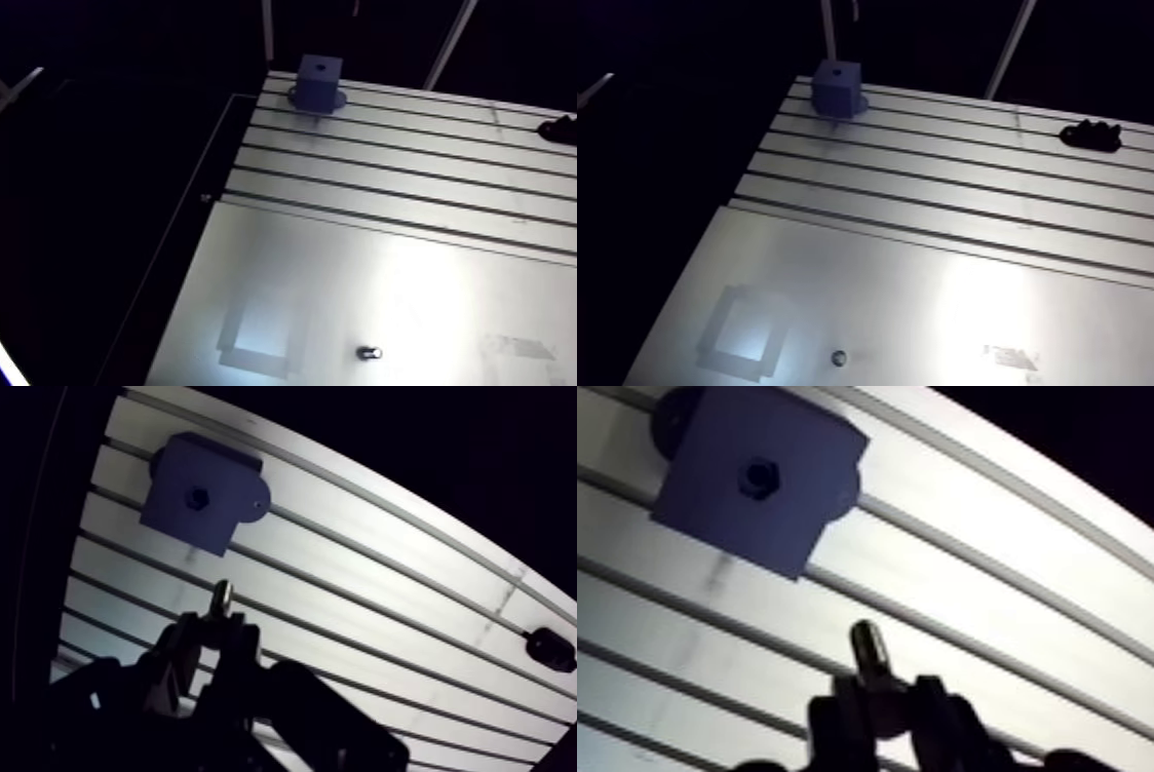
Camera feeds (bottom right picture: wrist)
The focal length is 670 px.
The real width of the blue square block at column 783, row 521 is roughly 0.077m.
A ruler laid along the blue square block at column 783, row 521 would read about 0.115m.
